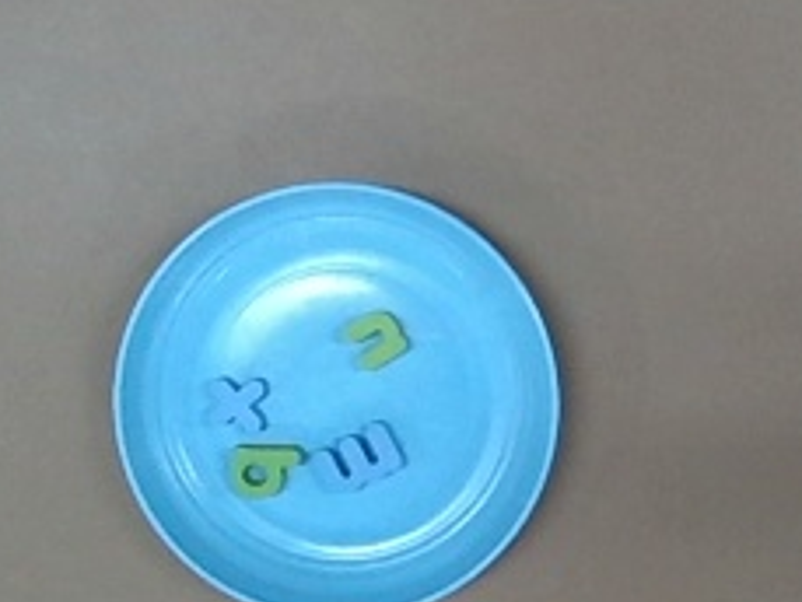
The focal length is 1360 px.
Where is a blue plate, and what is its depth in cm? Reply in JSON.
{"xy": [334, 372], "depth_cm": 62.8}
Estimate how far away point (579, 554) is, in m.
0.640
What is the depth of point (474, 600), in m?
0.640
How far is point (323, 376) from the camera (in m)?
0.628
